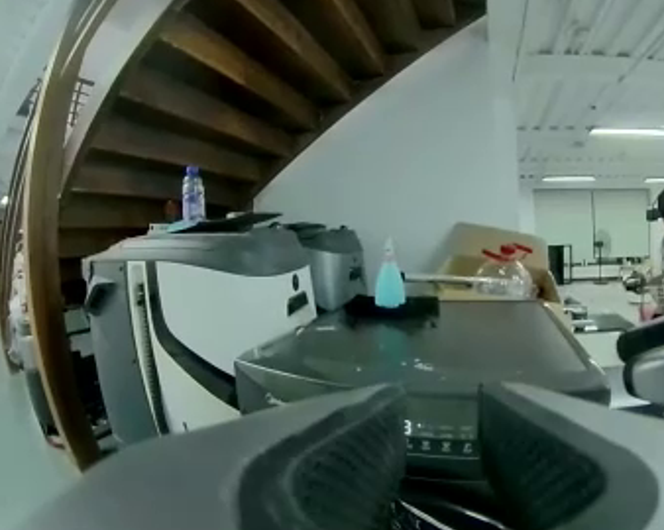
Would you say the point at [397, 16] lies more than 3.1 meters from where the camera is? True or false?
false
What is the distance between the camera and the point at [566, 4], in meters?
1.066 meters
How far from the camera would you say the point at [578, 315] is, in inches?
44.9 inches
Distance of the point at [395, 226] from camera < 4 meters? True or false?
true
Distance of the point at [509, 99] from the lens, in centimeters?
180.1 centimeters
